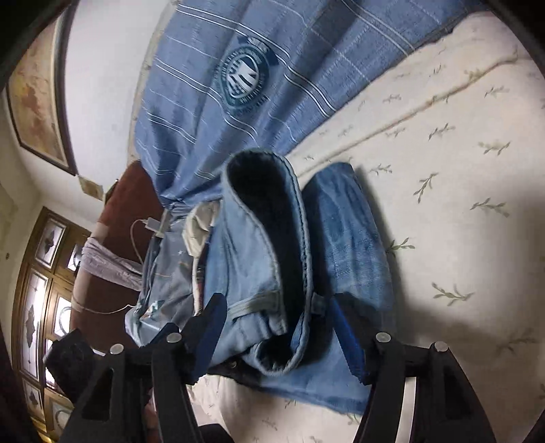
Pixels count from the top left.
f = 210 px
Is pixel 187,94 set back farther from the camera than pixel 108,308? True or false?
false

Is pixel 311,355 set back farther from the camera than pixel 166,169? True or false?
false

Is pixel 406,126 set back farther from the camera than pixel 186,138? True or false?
false

